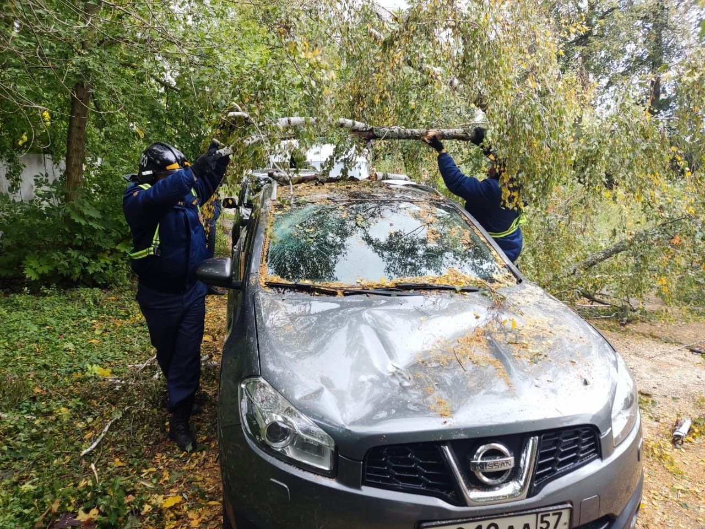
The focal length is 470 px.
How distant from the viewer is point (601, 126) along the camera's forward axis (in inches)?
177

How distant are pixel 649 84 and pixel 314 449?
4.69 metres

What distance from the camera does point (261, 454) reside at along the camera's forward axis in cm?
180

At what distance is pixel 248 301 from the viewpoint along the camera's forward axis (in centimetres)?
250

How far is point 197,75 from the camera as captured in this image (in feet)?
17.8

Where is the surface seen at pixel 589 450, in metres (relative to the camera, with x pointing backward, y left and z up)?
(-1.90, -0.95, -0.74)

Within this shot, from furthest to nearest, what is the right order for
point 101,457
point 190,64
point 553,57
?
point 190,64 > point 553,57 > point 101,457

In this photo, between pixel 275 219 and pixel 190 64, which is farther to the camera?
pixel 190 64

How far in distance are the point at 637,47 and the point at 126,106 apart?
1906 cm

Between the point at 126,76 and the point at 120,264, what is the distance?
102 inches

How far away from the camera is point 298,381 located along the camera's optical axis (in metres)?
1.93

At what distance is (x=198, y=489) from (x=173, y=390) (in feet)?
2.31

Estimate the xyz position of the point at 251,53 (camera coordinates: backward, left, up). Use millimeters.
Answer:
(-6191, 1311, 2754)

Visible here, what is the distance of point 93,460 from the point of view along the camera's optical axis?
3016 millimetres

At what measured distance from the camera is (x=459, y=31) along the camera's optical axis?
4.29 meters

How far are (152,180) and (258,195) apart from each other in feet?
3.35

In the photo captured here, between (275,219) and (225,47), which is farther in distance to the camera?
(225,47)

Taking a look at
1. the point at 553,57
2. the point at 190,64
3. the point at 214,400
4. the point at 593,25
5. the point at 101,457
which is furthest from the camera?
the point at 593,25

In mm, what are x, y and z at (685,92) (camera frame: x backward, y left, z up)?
(-4316, -3027, 1565)

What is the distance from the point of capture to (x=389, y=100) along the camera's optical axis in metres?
4.91

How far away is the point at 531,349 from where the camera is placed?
2.19 metres

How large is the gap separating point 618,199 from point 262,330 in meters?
4.28

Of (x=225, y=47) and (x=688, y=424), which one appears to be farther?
(x=225, y=47)
